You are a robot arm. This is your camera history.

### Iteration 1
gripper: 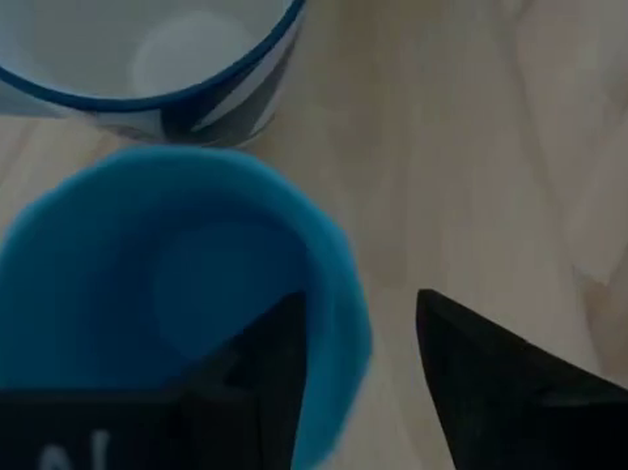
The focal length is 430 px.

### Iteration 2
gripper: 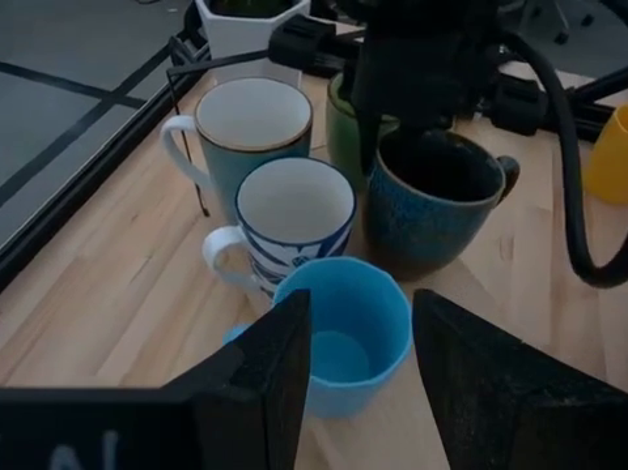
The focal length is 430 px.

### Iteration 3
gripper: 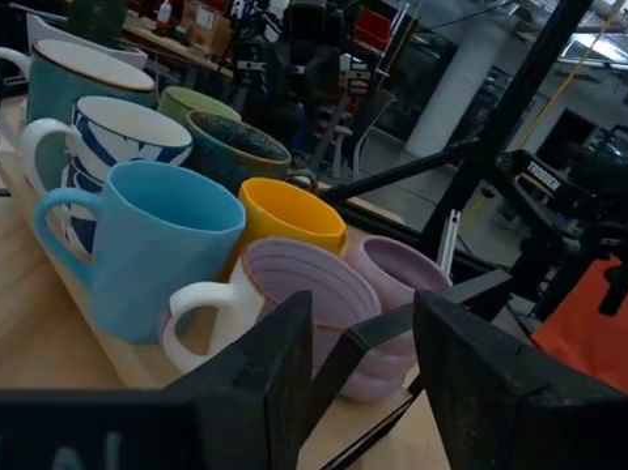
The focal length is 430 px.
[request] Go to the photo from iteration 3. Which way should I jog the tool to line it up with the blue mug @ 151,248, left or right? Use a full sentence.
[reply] To line up with the blue mug @ 151,248, the gripper must shift left.
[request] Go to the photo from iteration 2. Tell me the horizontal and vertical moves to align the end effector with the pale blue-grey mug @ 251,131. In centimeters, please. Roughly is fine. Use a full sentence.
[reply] Before approaching the pale blue-grey mug @ 251,131, the arm must first move 7 cm to the left and 2 cm up.
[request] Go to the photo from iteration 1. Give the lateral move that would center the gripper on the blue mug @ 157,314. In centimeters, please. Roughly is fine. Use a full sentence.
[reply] The TCP must translate sideways to align with the blue mug @ 157,314, by 8 cm to the left.
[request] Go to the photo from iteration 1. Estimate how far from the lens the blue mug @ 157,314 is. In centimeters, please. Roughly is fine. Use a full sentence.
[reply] The blue mug @ 157,314 has a depth from the camera of 16 cm.
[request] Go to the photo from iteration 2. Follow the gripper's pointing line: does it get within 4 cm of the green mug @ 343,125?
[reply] yes
